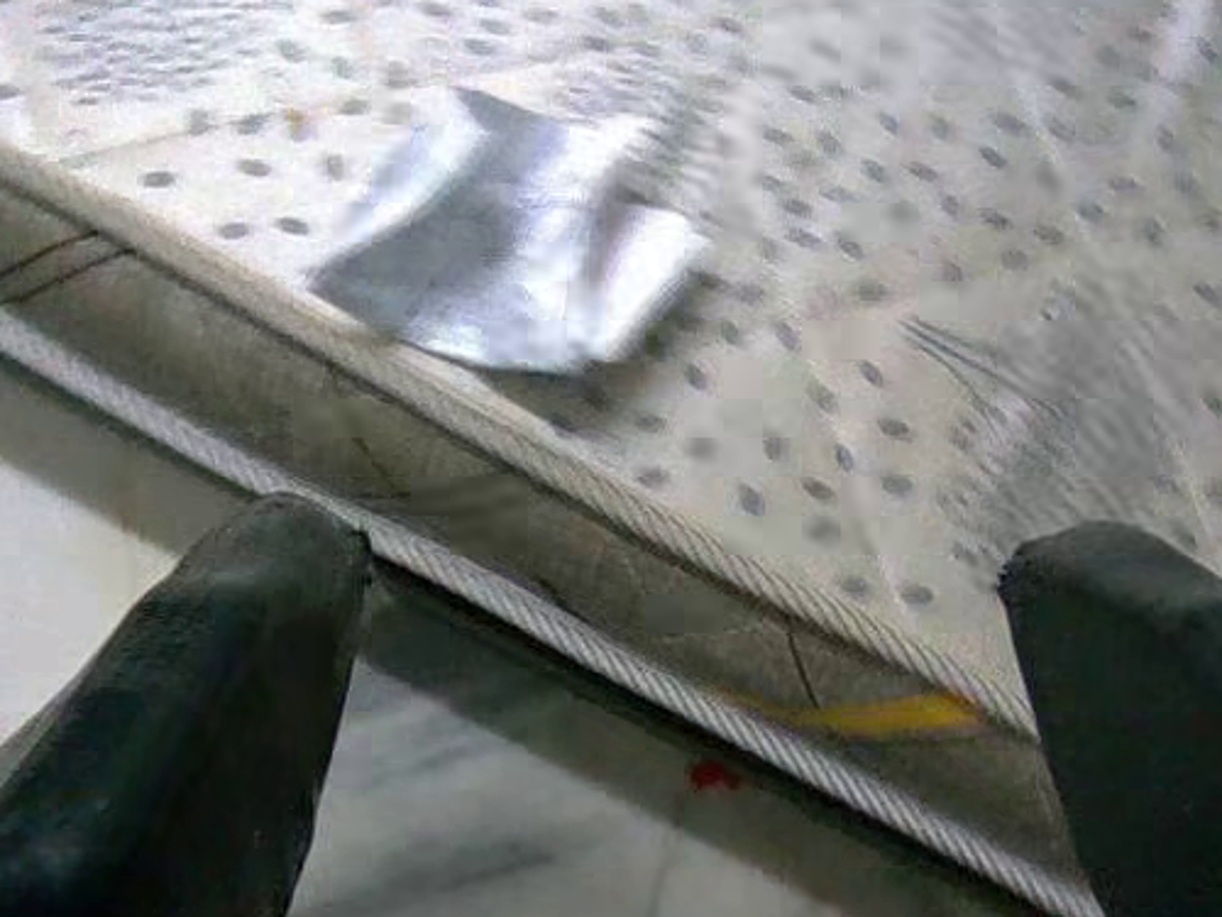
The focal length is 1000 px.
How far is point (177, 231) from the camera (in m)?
0.301
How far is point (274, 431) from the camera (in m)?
0.334
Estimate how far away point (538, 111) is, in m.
0.315
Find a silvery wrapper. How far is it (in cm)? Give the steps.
Position in the image: (502, 228)
Opposite edges: (392, 158), (660, 308)
Span in the image = √((660 − 392)² + (308 − 158)²) = 307 px
True span ≈ 9.7 cm
Distance from the camera = focal length × true span / span in the image = 1000 × 9.7 / 307 = 31.6 cm
